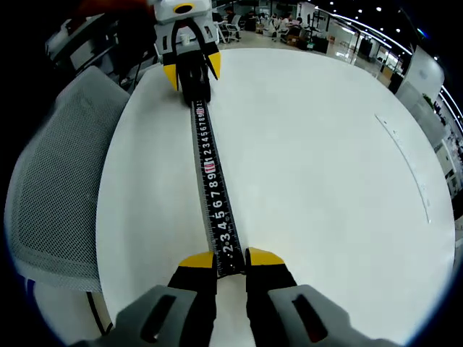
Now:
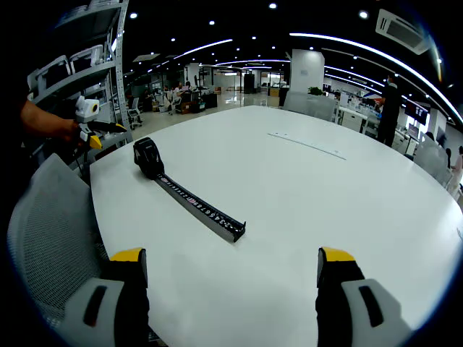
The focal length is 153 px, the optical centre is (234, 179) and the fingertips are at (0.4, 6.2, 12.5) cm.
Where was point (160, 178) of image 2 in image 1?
[197, 106]
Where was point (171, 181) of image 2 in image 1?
[207, 116]
